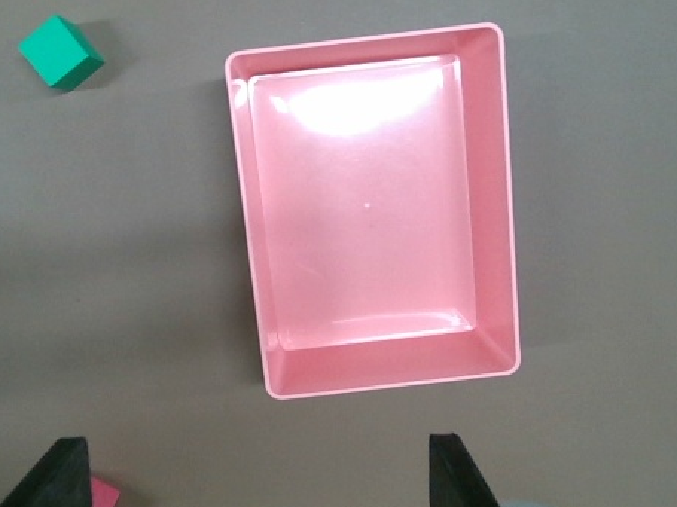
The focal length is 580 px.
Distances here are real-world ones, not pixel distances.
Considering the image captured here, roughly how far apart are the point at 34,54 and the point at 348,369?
1.411 feet

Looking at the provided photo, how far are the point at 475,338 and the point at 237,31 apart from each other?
1.331 feet

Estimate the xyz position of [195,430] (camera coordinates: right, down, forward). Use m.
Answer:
(-0.164, 0.202, 0.654)

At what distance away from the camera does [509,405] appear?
0.67m

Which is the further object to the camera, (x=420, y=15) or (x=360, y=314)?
(x=360, y=314)

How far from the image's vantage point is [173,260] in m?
0.61

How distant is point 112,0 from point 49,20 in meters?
0.07

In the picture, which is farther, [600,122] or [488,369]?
[600,122]

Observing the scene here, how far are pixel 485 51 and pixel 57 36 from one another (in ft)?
1.30

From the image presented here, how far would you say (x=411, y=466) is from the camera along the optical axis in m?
0.68

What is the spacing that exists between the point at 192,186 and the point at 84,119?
132mm

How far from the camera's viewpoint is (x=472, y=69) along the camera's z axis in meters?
0.56

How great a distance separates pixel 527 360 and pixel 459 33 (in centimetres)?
36.4

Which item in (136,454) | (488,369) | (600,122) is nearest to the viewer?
(488,369)

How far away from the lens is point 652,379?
26.71 inches

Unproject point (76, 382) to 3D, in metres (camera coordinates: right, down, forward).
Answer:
(-0.295, 0.146, 0.633)

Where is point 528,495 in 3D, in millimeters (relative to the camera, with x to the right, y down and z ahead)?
(222, 284, 698)

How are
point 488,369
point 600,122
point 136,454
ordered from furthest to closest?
point 136,454
point 600,122
point 488,369

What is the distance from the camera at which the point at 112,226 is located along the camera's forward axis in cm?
60.1

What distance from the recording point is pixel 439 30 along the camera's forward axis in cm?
50.2

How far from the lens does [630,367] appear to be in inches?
26.53

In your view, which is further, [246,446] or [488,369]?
[246,446]

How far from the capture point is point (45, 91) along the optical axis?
568 mm
